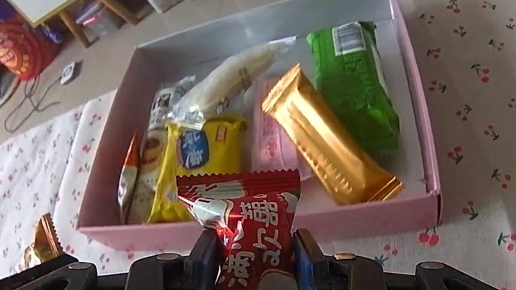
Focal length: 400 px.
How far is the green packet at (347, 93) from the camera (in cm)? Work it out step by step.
Actual size ≈ 3.9 cm
Edges: (325, 99), (384, 84)
Apparent size = √((384 - 325)² + (99 - 84)²) = 61 px
Depth = focal length × actual size / apparent size = 400 × 3.9 / 61 = 25.6 cm
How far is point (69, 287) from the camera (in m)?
0.076
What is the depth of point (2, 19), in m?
1.157
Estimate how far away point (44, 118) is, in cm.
116.8
